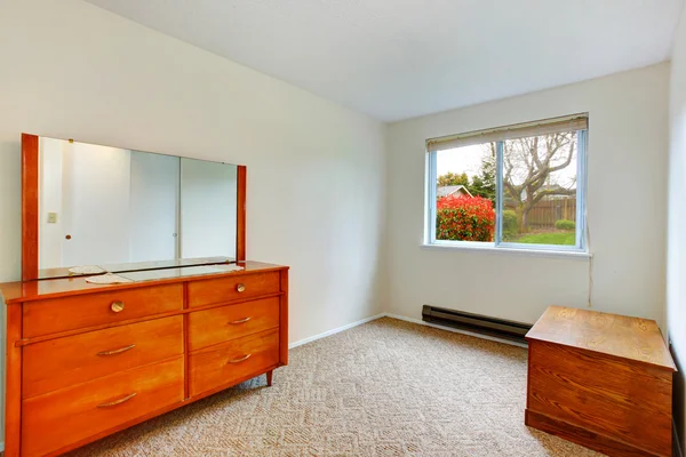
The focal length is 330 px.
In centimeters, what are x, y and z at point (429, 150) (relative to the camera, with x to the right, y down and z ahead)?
(94, -85, 361)

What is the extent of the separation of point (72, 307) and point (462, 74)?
283cm

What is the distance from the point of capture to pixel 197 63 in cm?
228

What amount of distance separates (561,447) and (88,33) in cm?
333

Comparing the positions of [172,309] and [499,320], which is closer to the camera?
[172,309]

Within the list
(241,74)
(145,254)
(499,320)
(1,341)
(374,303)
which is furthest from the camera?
(374,303)

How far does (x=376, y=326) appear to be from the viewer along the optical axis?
3.55 meters

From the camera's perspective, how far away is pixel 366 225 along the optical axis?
368 cm

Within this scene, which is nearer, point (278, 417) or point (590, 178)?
point (278, 417)

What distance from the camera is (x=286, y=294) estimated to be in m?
2.28

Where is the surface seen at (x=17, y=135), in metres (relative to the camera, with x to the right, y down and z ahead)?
(-1.60, -0.46, 1.64)

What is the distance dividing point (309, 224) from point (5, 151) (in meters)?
1.99

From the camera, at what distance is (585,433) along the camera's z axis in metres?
1.71

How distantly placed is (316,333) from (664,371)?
2.37 meters

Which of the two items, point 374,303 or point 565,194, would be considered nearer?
point 565,194

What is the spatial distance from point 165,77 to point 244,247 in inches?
49.0

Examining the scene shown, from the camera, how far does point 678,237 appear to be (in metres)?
1.78

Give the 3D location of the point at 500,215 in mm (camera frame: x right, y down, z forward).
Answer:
(1513, -127, 3211)

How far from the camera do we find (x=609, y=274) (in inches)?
101

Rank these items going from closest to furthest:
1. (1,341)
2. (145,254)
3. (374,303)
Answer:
(1,341)
(145,254)
(374,303)

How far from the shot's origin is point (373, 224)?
3.77 metres

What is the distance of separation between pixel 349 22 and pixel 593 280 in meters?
2.61

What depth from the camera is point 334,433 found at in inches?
69.6
